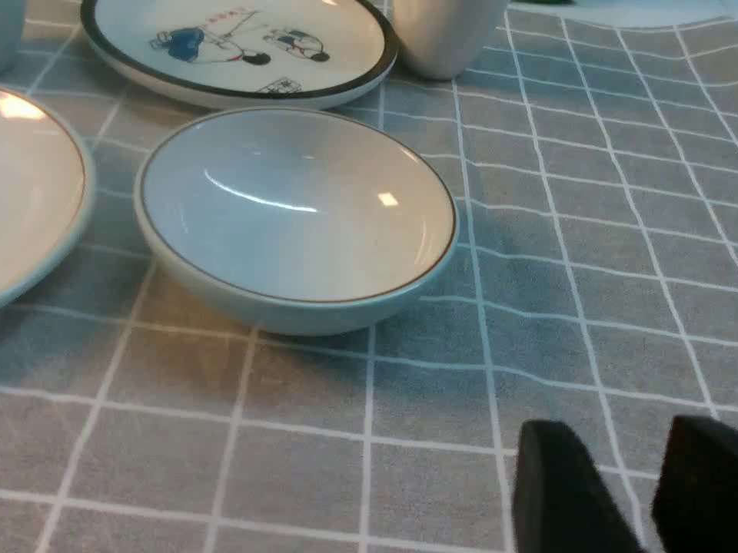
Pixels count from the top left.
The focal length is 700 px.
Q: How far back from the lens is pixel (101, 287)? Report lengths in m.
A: About 0.287 m from the camera.
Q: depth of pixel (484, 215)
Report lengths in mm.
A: Somewhere near 373 mm.
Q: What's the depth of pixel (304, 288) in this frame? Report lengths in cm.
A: Around 30.3 cm.
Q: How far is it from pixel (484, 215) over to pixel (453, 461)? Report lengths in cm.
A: My estimate is 15.8 cm.
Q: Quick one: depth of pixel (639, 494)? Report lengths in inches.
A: Roughly 10.2 in.
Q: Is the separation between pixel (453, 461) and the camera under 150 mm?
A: No
